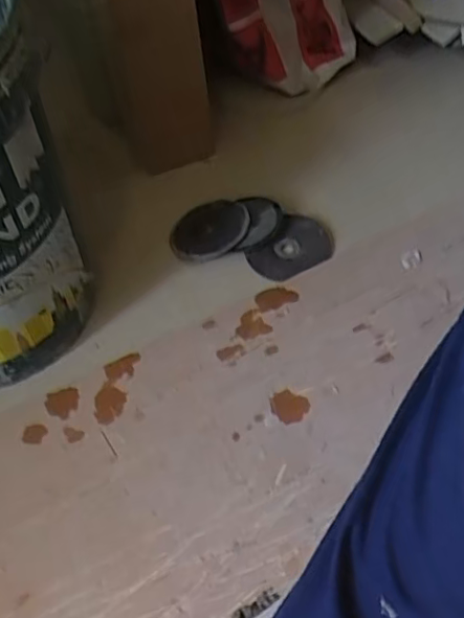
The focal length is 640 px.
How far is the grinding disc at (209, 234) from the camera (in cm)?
79.5
